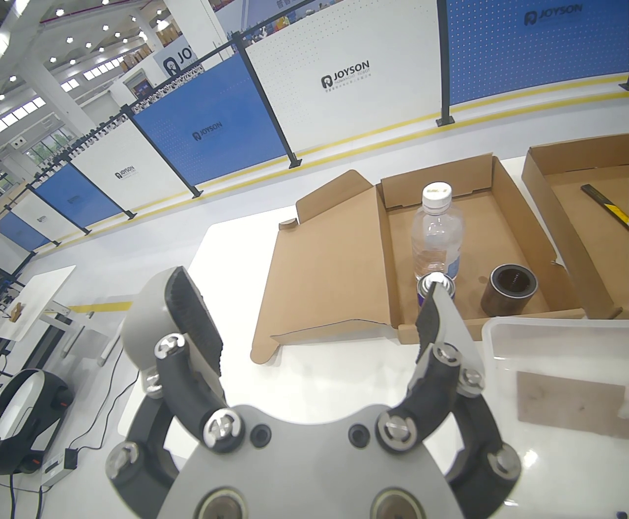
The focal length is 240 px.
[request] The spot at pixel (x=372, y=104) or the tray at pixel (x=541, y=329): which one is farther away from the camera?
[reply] spot at pixel (x=372, y=104)
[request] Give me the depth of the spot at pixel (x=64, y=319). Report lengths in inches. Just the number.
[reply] 89.2
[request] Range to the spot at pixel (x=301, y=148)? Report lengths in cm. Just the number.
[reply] 250.8
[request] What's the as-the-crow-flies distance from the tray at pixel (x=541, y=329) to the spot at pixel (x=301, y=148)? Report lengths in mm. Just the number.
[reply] 2671
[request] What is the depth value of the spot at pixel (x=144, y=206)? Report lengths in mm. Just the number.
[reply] 3618
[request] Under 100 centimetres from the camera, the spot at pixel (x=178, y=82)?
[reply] no
